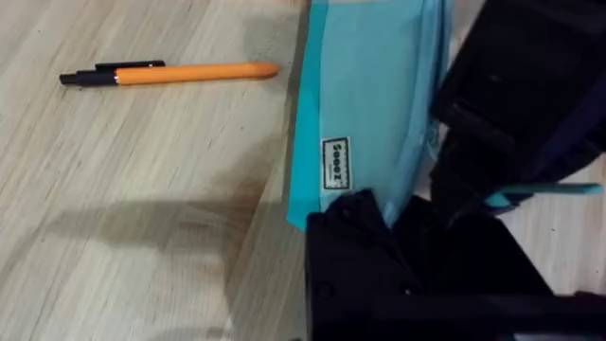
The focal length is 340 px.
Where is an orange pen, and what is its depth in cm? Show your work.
Position in the image: (133, 72)
Edges: (59, 76), (278, 66)
Span in pixels = sqrt((278 - 59)**2 + (76 - 66)**2) = 219 px
Actual span ~ 14.5 cm
Distance = focal length * actual span / span in pixels = 340 * 14.5 / 219 = 22.5 cm
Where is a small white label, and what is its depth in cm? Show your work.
Position in the image: (335, 146)
Edges: (336, 138), (336, 188)
Span in pixels = 188 - 138 = 50 px
Actual span ~ 2.9 cm
Distance = focal length * actual span / span in pixels = 340 * 2.9 / 50 = 19.7 cm
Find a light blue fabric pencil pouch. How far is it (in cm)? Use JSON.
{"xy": [375, 58], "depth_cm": 18.9}
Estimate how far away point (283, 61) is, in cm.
27.2
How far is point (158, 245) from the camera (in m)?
0.225
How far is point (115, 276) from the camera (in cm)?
21.5
